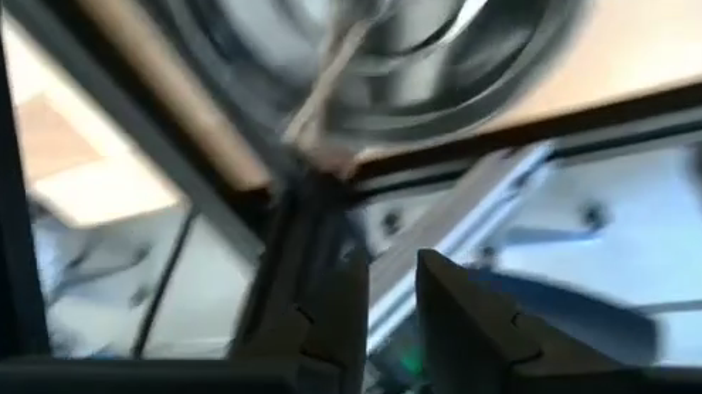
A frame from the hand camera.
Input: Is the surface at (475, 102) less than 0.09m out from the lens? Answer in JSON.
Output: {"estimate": false}
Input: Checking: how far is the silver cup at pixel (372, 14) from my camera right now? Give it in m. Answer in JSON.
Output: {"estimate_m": 0.18}
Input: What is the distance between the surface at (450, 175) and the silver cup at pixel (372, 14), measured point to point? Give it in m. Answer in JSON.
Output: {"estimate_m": 0.09}
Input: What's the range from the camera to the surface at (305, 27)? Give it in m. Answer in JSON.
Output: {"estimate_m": 0.18}
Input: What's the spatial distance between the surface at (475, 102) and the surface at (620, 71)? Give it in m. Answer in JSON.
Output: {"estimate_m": 0.06}
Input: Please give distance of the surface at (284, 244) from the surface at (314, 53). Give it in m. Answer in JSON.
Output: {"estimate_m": 0.09}
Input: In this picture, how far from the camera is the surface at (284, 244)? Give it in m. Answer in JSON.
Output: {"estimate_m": 0.23}
